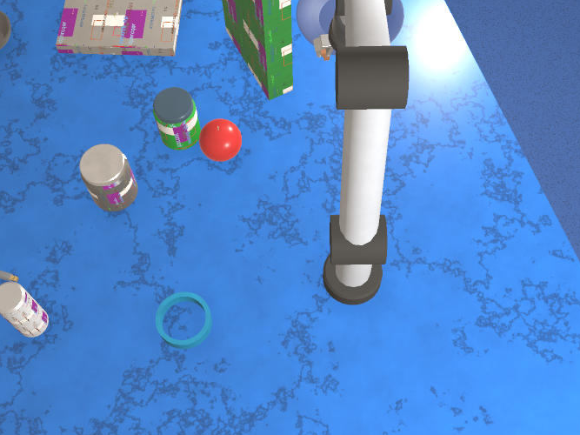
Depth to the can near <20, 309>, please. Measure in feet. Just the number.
4.0

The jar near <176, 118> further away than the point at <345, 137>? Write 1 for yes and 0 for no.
1

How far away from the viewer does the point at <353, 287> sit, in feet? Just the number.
4.4

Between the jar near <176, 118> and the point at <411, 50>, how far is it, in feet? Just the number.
1.6

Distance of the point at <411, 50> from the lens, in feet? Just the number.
5.2

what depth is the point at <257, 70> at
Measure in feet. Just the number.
5.0

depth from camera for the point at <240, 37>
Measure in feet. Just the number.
5.0

